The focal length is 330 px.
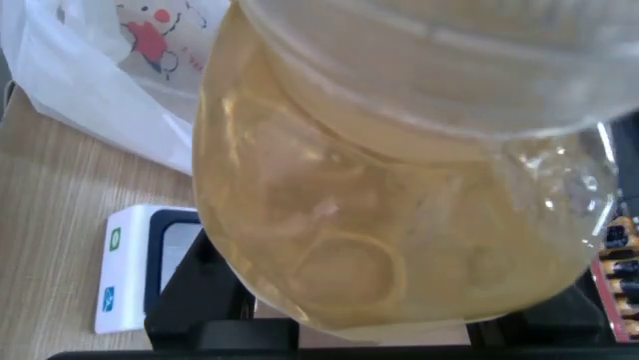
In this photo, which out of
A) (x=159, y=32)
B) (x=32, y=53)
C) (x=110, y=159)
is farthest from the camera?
(x=159, y=32)

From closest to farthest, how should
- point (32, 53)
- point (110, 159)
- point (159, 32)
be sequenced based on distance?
point (32, 53)
point (110, 159)
point (159, 32)

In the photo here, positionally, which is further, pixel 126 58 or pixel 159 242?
pixel 126 58

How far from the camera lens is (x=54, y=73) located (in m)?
0.233

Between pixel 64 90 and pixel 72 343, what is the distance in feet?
0.601

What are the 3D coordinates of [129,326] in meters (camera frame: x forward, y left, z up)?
(0.213, 0.126, -0.098)

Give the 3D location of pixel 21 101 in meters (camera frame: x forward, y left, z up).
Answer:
(0.242, 0.223, 0.057)

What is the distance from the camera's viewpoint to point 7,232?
216mm

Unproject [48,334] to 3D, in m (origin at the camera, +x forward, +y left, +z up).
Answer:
(0.217, 0.182, -0.105)

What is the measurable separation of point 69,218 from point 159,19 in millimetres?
219

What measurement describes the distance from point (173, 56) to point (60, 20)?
139 millimetres

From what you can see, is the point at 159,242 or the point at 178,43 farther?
the point at 178,43

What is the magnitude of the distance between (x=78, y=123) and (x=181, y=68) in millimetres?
132

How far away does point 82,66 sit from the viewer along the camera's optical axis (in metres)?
0.231

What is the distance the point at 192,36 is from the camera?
359 millimetres

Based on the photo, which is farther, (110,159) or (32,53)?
(110,159)

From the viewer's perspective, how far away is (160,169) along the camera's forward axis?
0.312m

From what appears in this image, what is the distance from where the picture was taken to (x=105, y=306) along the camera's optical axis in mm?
227

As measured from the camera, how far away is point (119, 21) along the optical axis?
295 millimetres

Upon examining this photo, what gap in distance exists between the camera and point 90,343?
0.231 meters

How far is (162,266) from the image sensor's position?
0.231m

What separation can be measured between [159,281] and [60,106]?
0.161 metres

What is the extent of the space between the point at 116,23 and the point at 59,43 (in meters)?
0.084
